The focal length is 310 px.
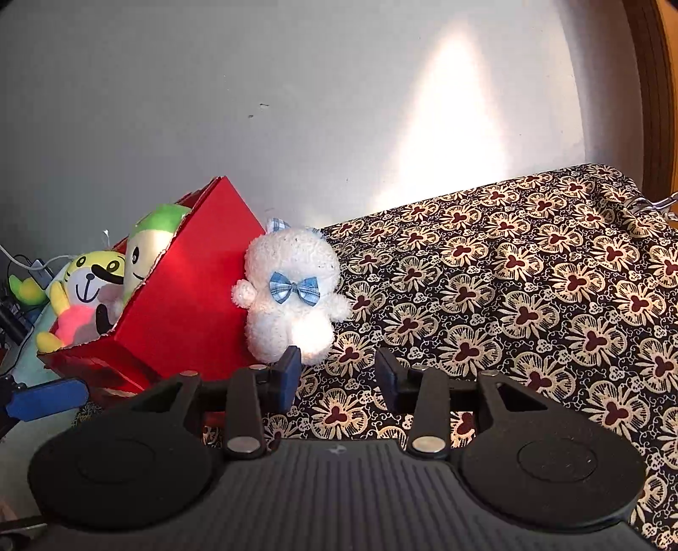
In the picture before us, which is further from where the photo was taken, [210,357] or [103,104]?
[103,104]

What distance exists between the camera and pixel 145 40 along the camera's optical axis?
0.832ft

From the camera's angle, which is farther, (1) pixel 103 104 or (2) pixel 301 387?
(1) pixel 103 104

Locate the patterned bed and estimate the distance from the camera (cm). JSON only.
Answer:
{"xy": [530, 271], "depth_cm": 21.6}

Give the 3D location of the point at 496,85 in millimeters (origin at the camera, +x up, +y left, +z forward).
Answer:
(193, -161, 248)

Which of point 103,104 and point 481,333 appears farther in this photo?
point 103,104

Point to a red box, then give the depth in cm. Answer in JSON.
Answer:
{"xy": [187, 293], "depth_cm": 21.3}

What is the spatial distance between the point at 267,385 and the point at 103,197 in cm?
57.2

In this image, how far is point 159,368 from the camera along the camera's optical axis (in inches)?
6.84

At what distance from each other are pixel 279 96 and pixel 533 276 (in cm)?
30.8

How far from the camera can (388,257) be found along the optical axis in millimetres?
302

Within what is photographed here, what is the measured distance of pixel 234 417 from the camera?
2.56 inches

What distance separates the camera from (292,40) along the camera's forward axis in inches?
10.08

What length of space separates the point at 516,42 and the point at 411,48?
4.35 inches

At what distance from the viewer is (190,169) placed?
0.388 metres

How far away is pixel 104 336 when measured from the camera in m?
0.153

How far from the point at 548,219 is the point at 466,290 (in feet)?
0.377

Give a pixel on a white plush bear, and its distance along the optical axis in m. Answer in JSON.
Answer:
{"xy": [293, 293], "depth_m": 0.254}

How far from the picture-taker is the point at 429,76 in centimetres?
26.1

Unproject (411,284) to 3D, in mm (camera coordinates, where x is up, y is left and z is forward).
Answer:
(-8, -62, 265)
